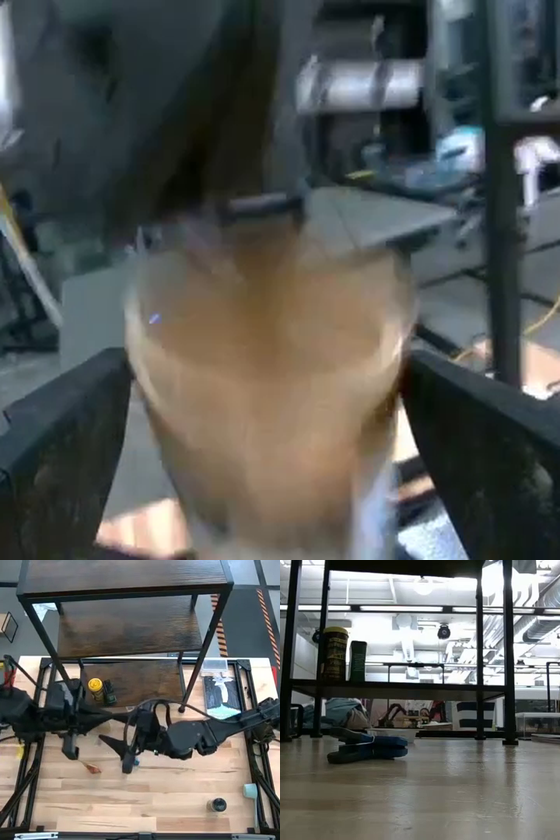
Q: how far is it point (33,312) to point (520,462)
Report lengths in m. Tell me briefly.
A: The 3D distance between point (33,312) and point (520,462) comes to 3.58 m.
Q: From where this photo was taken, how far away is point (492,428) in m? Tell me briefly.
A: Along the camera's viewing axis, point (492,428) is 0.08 m out.
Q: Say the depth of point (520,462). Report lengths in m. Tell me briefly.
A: Looking through the camera, point (520,462) is about 0.07 m away.
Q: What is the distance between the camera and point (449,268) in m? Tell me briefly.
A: Along the camera's viewing axis, point (449,268) is 3.33 m out.
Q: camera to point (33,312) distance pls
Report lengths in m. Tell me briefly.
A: From where the picture was taken, point (33,312) is about 3.22 m away.
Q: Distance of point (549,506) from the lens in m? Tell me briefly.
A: Seen from the camera, point (549,506) lies at a depth of 0.07 m.
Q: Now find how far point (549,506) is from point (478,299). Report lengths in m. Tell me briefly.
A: Point (549,506) lies at a distance from point (478,299) of about 2.98 m.
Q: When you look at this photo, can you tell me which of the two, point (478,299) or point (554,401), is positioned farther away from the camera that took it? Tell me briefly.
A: Out of point (478,299) and point (554,401), the one further from the camera is point (478,299).
